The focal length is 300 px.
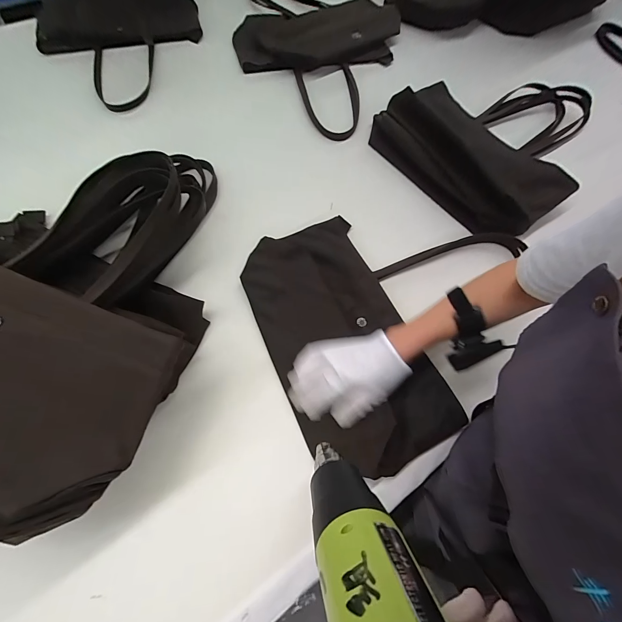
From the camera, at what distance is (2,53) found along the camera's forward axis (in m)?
0.748

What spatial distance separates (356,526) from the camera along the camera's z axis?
0.736ft

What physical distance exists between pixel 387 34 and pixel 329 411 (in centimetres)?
101.4

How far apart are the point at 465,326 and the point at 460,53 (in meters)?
0.934

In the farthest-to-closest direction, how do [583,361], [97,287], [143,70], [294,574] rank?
[143,70]
[97,287]
[294,574]
[583,361]

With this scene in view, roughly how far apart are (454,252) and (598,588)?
49.9cm

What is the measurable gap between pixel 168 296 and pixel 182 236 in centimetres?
13.8

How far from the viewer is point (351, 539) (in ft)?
0.712

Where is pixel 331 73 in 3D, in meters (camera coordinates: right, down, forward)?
(0.052, -0.601, 0.758)

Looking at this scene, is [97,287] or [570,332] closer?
[570,332]

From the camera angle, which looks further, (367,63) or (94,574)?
(367,63)

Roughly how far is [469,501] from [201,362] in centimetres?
39.1

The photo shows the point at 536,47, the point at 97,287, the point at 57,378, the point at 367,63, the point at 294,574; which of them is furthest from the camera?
the point at 536,47

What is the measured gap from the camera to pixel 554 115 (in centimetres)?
73.2

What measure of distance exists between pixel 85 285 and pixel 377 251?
489 millimetres

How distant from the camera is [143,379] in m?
0.341

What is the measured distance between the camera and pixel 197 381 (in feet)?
1.464

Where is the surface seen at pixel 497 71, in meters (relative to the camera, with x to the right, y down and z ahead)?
(0.561, -0.723, 0.904)

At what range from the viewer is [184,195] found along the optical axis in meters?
0.535

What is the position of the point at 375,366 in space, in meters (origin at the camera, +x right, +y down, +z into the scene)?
(0.089, 0.076, 0.414)

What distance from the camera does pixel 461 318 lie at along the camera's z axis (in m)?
0.397

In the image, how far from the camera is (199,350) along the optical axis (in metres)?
0.470

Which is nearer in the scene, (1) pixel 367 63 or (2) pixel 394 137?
(2) pixel 394 137
